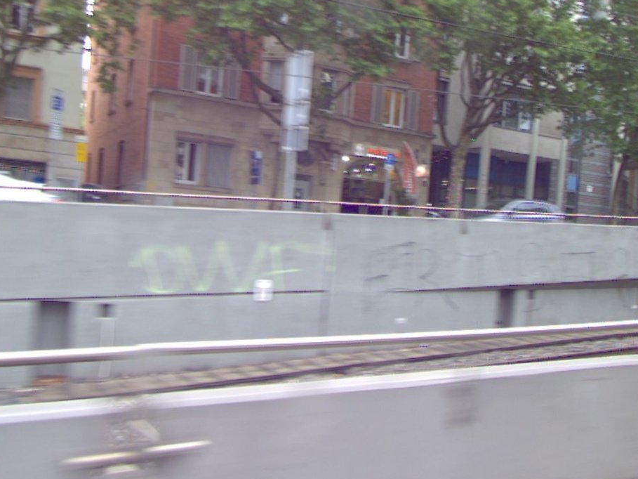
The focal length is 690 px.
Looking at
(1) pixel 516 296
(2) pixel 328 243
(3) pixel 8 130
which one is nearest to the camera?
(2) pixel 328 243

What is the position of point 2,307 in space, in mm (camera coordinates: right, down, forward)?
(-4766, 979, 9997)

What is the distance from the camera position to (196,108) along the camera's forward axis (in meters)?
30.3

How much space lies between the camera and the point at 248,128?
104 ft

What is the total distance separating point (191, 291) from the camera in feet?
38.5

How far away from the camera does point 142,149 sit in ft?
97.2

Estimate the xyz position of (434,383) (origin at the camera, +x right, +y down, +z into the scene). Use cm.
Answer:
(186, 228, 1157)

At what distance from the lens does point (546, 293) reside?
17.0 m

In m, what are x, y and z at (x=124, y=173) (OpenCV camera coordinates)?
(-9.30, -3.00, 32.29)

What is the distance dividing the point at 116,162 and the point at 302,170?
9570mm

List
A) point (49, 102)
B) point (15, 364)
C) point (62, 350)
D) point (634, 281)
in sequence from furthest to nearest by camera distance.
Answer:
point (49, 102) > point (634, 281) > point (62, 350) > point (15, 364)

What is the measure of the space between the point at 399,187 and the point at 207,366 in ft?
64.5

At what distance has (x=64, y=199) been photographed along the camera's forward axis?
41.8ft

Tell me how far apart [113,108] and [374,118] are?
13.3m

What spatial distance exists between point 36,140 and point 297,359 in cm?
1919

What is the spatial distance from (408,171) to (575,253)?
1480 centimetres

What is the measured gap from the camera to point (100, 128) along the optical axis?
3742 centimetres

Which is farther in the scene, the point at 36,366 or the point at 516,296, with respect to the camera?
the point at 516,296

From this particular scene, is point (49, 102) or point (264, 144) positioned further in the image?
point (264, 144)

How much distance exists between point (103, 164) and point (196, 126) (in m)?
8.59

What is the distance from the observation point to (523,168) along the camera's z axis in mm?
40653

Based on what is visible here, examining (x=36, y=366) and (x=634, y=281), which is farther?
(x=634, y=281)

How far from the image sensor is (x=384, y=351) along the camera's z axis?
13.4 meters
